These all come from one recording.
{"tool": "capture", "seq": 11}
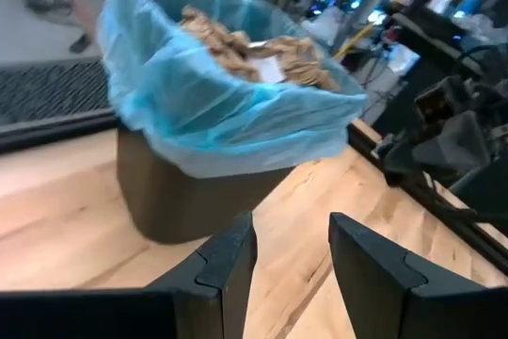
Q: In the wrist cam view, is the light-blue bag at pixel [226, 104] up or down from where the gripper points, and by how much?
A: 29 millimeters up in the tool frame.
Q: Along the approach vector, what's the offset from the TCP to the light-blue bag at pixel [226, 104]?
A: Around 109 millimeters to go.
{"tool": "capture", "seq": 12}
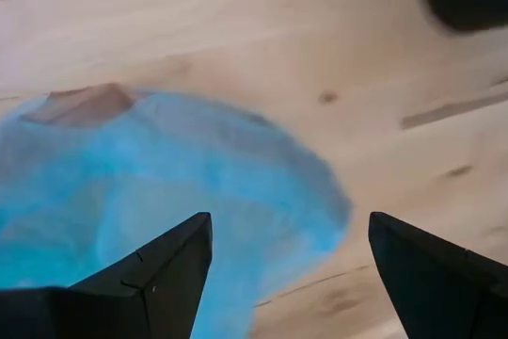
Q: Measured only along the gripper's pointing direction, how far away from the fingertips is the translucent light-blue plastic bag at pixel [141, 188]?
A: 84 millimeters along the approach axis.
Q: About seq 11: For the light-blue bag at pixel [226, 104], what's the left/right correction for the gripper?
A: 37 millimeters left or so.
